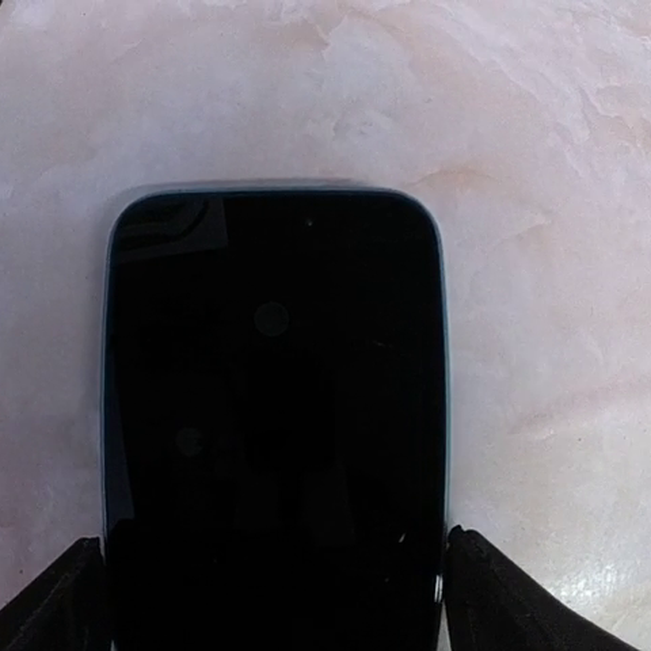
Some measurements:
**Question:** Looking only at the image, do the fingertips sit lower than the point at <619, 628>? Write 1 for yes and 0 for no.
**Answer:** 0

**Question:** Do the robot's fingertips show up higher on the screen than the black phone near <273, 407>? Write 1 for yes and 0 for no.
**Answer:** 0

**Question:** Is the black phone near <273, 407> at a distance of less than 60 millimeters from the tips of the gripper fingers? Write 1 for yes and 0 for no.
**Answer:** 1

